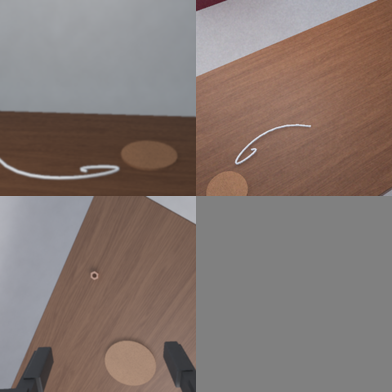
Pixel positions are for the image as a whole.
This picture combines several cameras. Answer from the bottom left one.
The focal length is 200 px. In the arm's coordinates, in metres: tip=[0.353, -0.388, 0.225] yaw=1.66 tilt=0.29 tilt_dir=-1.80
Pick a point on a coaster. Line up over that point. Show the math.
Coaster: pixel (130, 362)
Where the gripper would land: (141, 279)
Gap right in the picture ≈ -0.017 m
Gap up in the picture ≈ -0.157 m
Picture right, in the arm's axes = (cos(yaw), sin(yaw)) = (cos(1.66), sin(1.66)) = (-0.089, 0.996)
Picture up, in the arm's axes = (-sin(yaw), cos(yaw)) = (-0.996, -0.089)
Move = gap right · picture right + gap up · picture up = -0.017 · (-0.089, 0.996) + (-0.157) · (-0.996, -0.089) = (0.158, -0.003) m
New position = tip + move = (0.353, -0.388) + (0.158, -0.003) = (0.511, -0.391) m
Length of the move = √(0.158² + (-0.003)²) = 0.158 m
Lined up already (within 0.02 m)? 0.158 ≥ 0.02, so no
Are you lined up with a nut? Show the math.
Nut: pixel (92, 275)
Where the gripper would land: (141, 279)
Gap right in the picture ≈ -0.082 m
Gap up in the picture ≈ 0.005 m
Picture right, in the arm's axes = (cos(yaw), sin(yaw)) = (cos(1.66), sin(1.66)) = (-0.089, 0.996)
Picture up, in the arm's axes = (-sin(yaw), cos(yaw)) = (-0.996, -0.089)
Move = gap right · picture right + gap up · picture up = -0.082 · (-0.089, 0.996) + 0.005 · (-0.996, -0.089) = (0.002, -0.082) m
New position = tip + move = (0.353, -0.388) + (0.002, -0.082) = (0.355, -0.470) m
Length of the move = √(0.002² + (-0.082)²) = 0.082 m
Lined up (within 0.02 m)? 0.082 ≥ 0.02, so no
